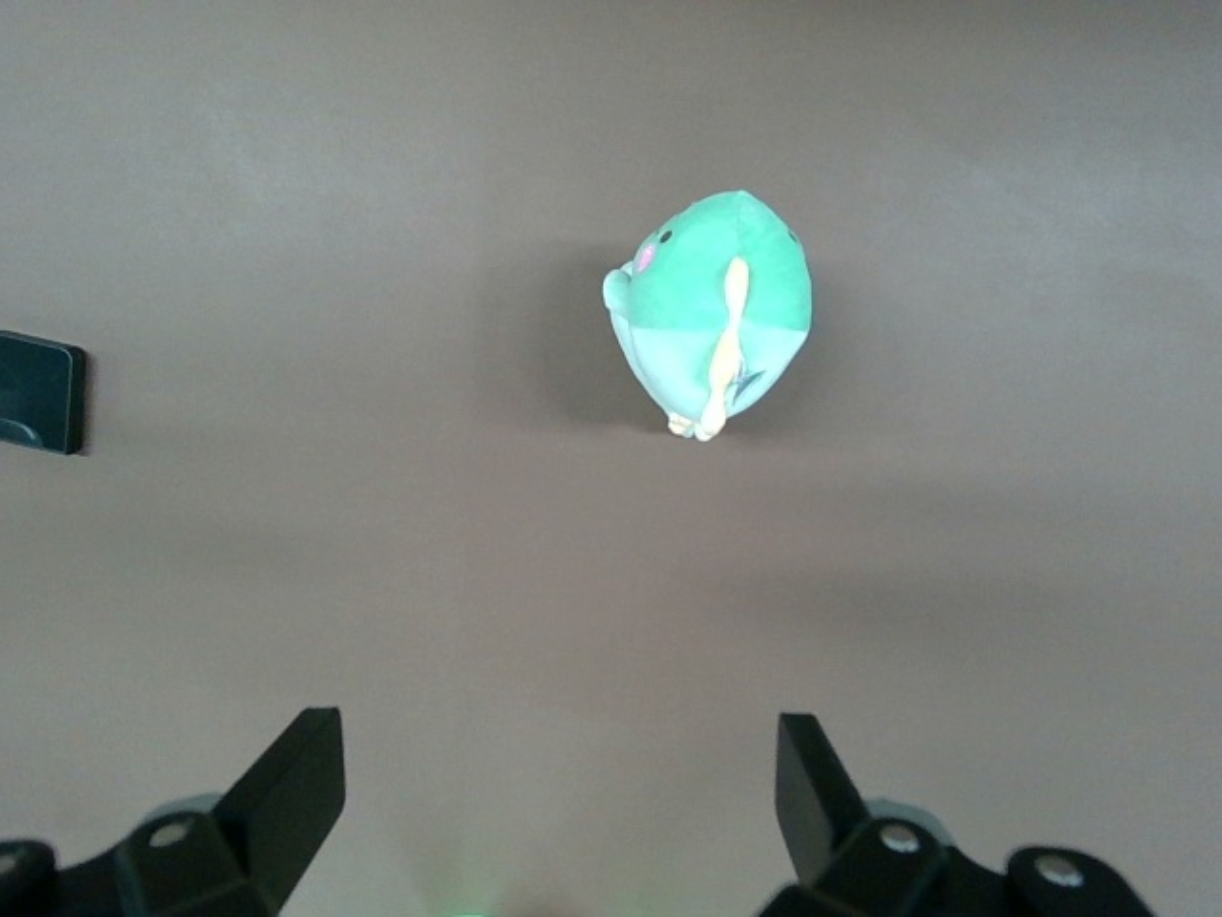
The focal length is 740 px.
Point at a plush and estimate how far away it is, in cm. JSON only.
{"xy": [715, 316], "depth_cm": 38.4}
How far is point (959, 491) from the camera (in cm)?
58.5
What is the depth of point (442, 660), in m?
0.619
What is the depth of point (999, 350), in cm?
56.2
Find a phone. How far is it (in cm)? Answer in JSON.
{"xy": [41, 392], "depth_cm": 55.9}
